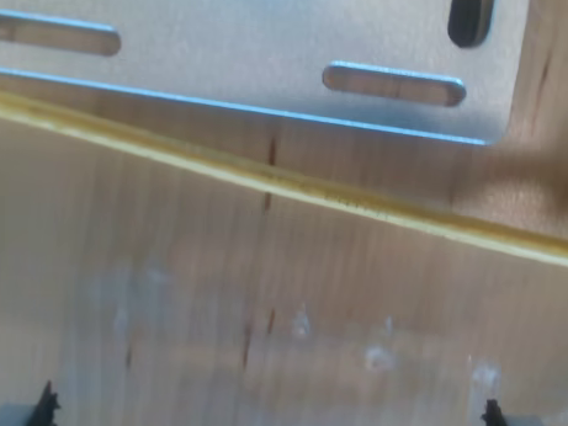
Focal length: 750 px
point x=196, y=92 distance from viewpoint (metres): 0.16
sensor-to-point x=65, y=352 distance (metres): 0.17
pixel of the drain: not in frame
